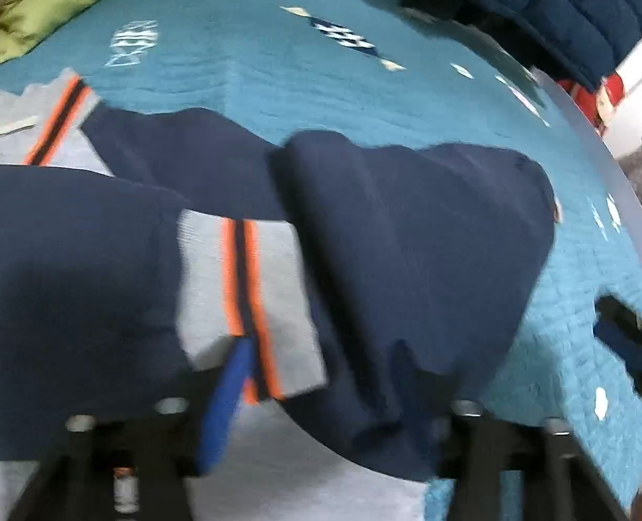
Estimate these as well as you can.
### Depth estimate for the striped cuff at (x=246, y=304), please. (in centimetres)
13.0 cm

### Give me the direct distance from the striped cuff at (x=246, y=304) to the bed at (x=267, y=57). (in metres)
0.218 m

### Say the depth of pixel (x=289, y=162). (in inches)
6.3 in

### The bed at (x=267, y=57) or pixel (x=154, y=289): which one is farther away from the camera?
the bed at (x=267, y=57)

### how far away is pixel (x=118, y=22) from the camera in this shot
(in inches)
7.8 in

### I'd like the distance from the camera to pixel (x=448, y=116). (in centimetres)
31.1 cm

